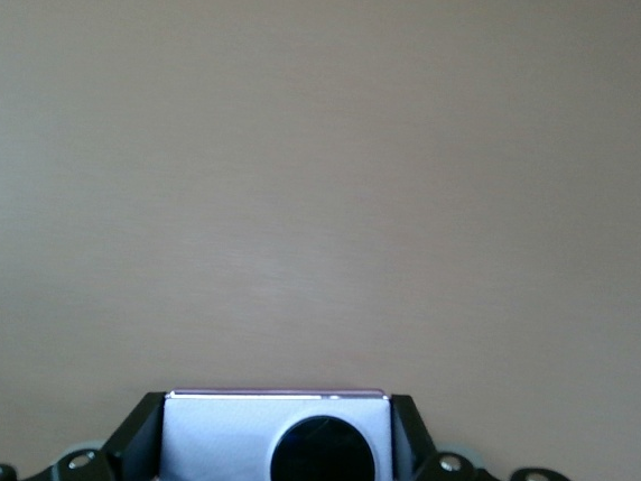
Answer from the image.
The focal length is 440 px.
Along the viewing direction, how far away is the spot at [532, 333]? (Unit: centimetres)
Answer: 16.8 centimetres.
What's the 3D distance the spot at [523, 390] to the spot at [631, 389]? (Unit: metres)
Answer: 0.040 metres.
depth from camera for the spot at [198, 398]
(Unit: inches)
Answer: 5.5 inches.
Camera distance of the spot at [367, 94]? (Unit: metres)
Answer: 0.199 metres.
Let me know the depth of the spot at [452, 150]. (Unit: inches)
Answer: 7.5 inches.
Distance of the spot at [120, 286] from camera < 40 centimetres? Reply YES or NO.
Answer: YES.
